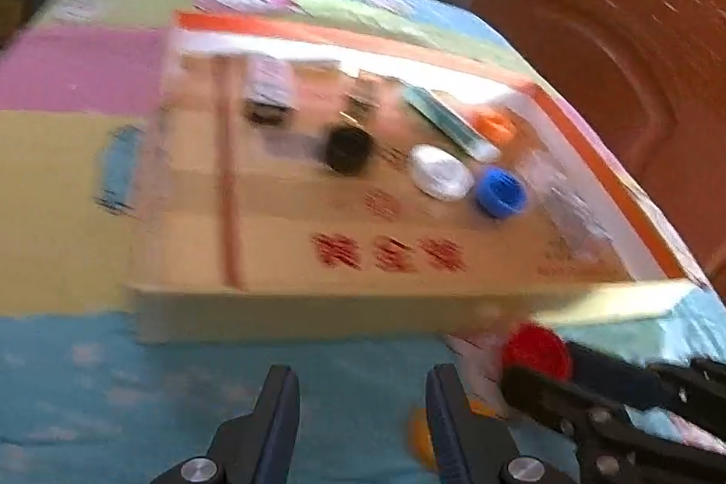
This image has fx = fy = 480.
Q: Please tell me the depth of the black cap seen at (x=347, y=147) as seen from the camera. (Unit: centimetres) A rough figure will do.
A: Roughly 24cm
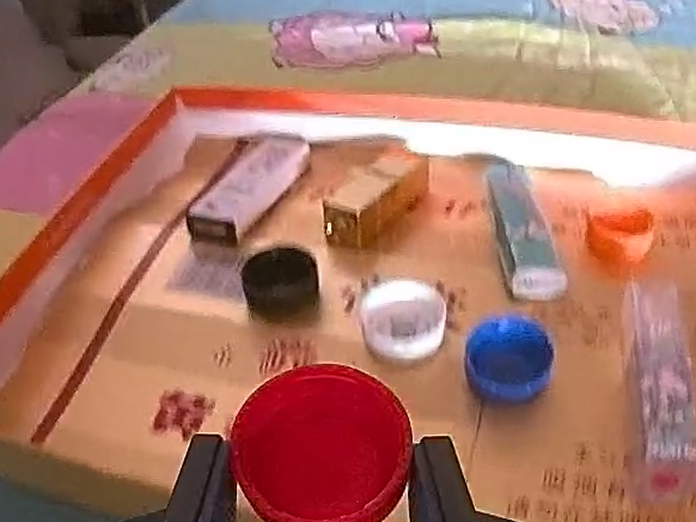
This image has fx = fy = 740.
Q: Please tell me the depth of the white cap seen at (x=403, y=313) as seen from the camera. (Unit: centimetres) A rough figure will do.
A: Roughly 26cm
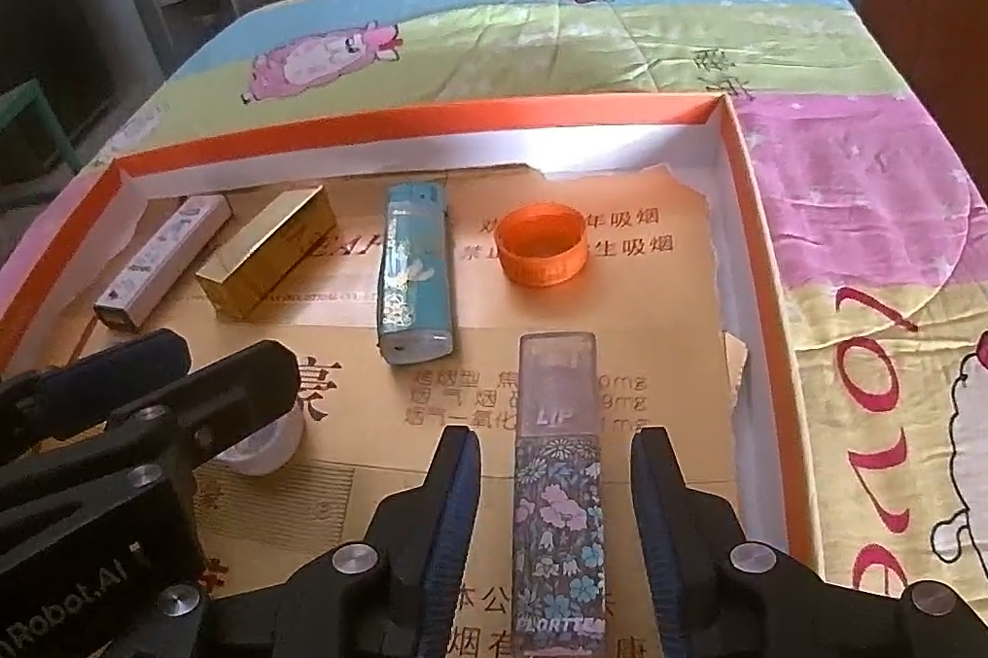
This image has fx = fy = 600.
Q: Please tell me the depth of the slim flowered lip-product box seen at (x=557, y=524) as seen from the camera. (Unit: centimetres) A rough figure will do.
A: Roughly 12cm
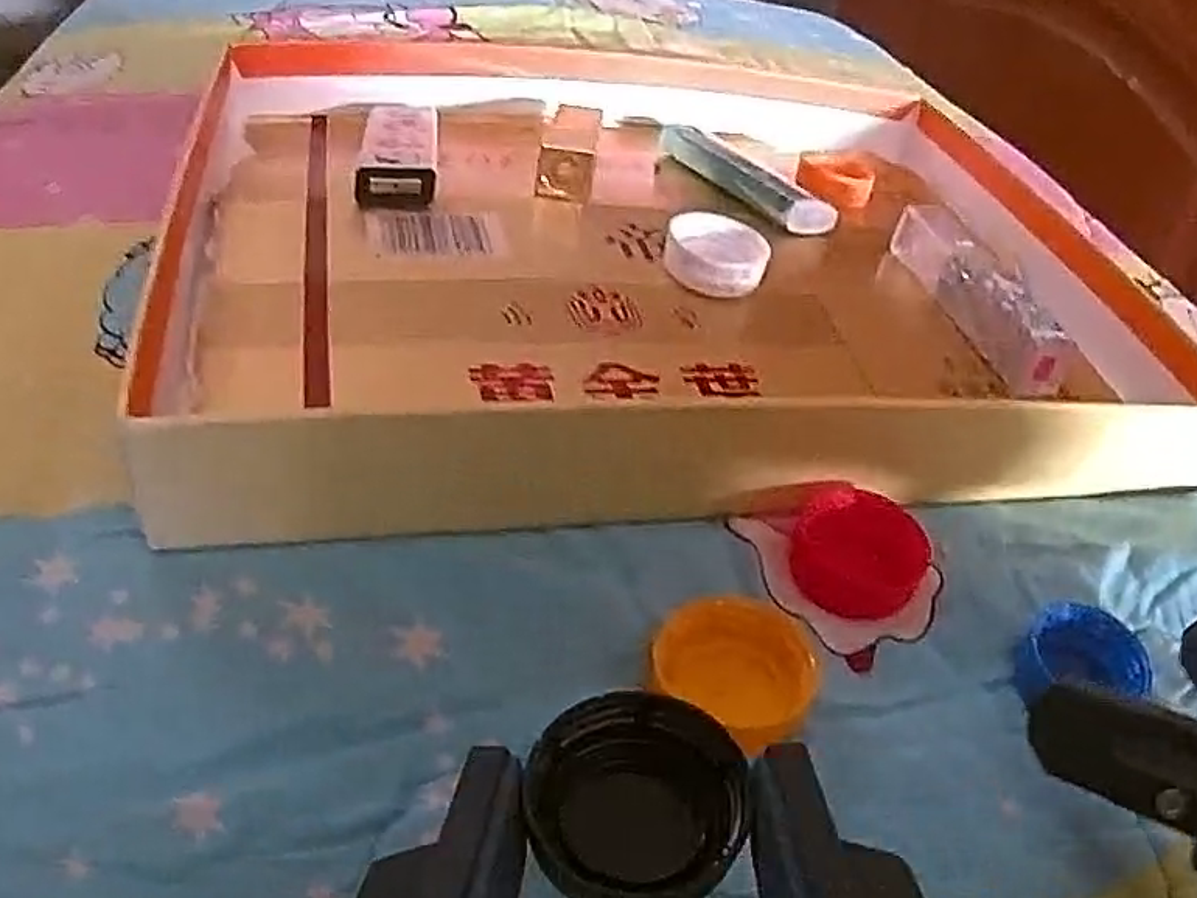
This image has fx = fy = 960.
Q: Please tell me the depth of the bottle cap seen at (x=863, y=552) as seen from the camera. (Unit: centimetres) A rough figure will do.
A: Roughly 21cm
